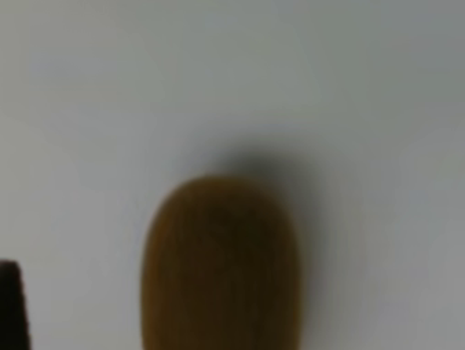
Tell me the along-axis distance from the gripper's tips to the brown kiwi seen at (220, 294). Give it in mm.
114 mm
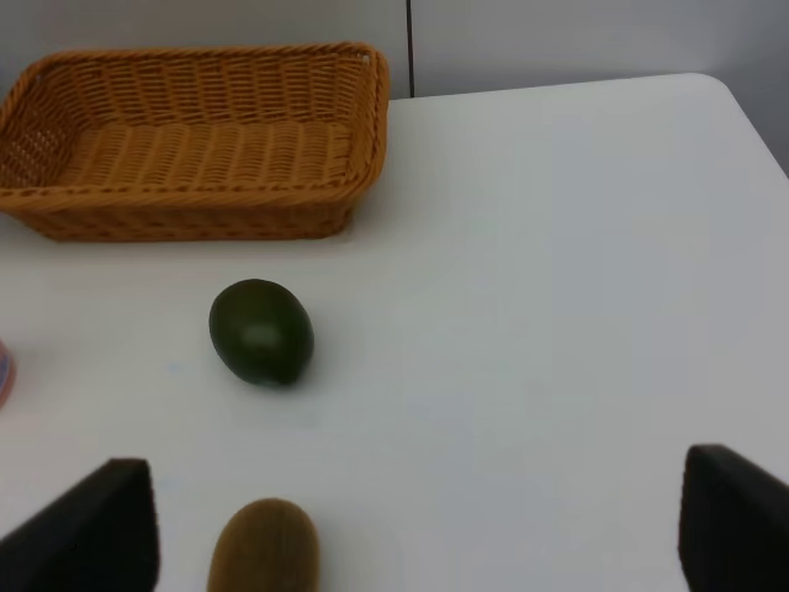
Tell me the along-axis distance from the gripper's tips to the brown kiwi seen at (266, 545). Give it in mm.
181 mm
